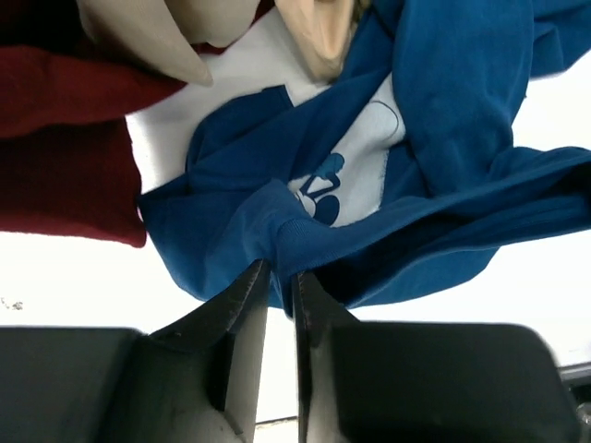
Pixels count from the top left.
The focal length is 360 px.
**Depth of the tan garment at pixel (150, 32) from the viewer?
[a] 207 mm
[b] 628 mm
[c] 361 mm
[d] 119 mm**
d

**Would the gripper have to move left or right to meet the tan garment at pixel (150, 32)?
[a] right
[b] left**
b

